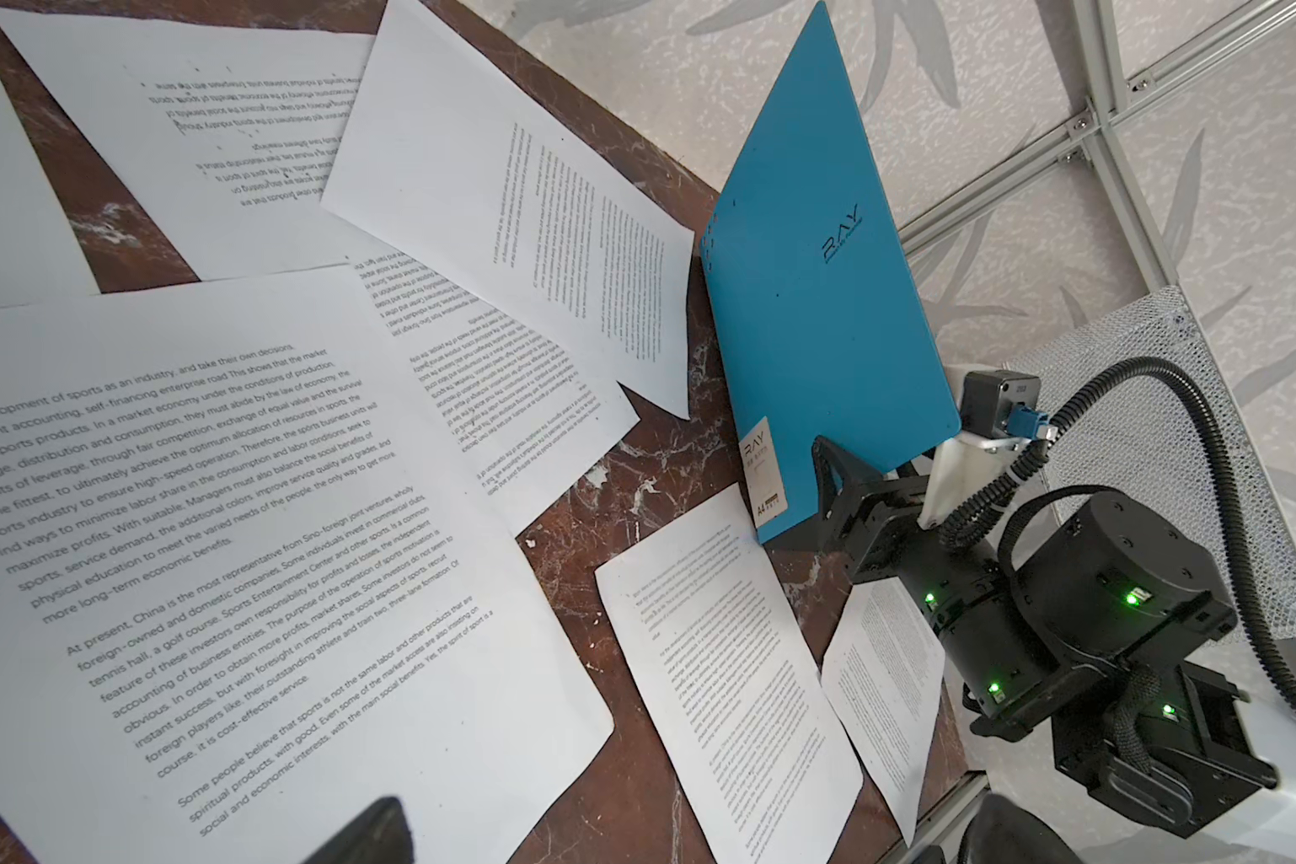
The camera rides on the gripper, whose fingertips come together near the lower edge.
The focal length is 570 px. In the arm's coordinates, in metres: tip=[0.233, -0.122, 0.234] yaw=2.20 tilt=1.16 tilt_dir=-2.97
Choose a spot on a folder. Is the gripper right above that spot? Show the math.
Folder: at (824, 289)
Spot straight below the gripper: (289, 835)
Offset right in the image ≈ 0.205 m
Offset up in the image ≈ 0.326 m
Image right, in the arm's axes = (cos(yaw), sin(yaw)) = (cos(2.20), sin(2.20)) = (-0.589, 0.808)
Image up, in the arm's axes = (-sin(yaw), cos(yaw)) = (-0.808, -0.589)
Move = offset right × image right + offset up × image up = 0.205 × (-0.589, 0.808) + 0.326 × (-0.808, -0.589) = (-0.384, -0.026) m
Goal = tip + move = (0.233, -0.122) + (-0.384, -0.026) = (-0.151, -0.148) m
Length of the move = √((-0.384)² + (-0.026)²) = 0.385 m
Lined up (within 0.02 m)? 0.385 ≥ 0.02, so no
